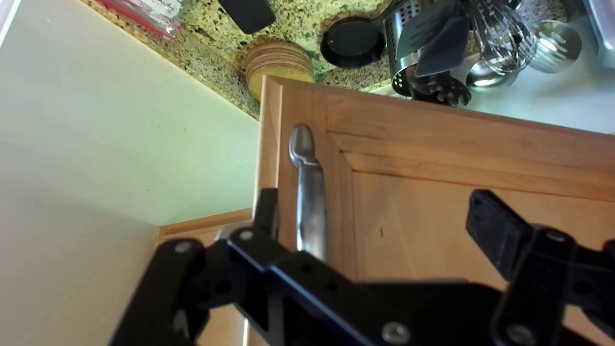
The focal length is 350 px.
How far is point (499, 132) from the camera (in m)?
0.25
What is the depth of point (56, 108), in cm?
62.0
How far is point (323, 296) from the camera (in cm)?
8.2
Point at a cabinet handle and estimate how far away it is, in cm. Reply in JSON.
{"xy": [311, 206], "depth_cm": 17.0}
